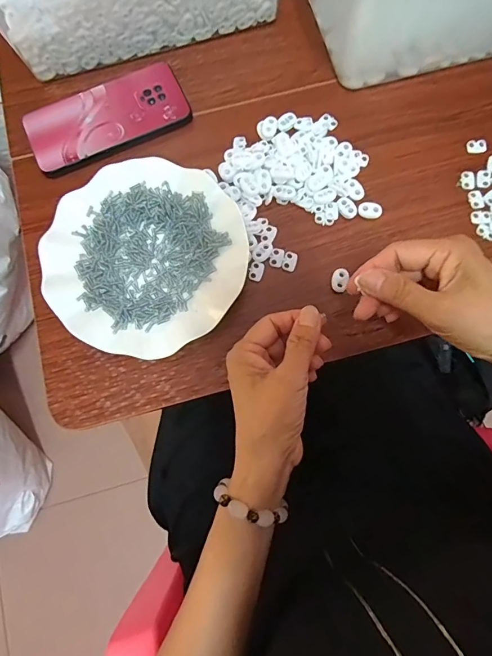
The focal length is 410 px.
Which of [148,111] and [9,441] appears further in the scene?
[9,441]

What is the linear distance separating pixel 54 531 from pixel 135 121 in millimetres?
1043

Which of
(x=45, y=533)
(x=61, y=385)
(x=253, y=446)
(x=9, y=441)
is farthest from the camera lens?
(x=45, y=533)

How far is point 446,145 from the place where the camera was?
41.3cm

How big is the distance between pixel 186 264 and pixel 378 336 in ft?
0.622

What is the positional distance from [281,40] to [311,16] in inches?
1.67

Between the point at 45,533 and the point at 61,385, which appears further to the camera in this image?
the point at 45,533

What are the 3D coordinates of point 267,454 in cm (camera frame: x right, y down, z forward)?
(1.4, 8.3, 26.8)

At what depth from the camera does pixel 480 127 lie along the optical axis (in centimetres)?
41.2

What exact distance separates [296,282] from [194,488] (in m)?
0.282

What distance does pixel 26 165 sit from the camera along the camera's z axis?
1.377 feet

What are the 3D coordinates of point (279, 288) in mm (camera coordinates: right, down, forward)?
(32, -37, 384)

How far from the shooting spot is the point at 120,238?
1.279 feet

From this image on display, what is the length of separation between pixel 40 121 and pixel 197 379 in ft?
1.021

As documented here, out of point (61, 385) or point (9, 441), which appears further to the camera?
point (9, 441)

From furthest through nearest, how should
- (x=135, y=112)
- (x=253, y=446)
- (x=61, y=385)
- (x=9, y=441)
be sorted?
(x=9, y=441)
(x=135, y=112)
(x=61, y=385)
(x=253, y=446)

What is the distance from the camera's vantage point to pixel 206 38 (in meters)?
0.444

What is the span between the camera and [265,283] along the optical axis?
38.4 cm

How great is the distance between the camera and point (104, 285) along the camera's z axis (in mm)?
378

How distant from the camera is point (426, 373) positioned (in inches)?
18.22

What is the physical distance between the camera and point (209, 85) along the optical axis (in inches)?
17.36

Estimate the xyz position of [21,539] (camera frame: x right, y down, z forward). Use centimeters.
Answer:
(-52.9, 50.0, 95.9)

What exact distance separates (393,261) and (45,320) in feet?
1.016
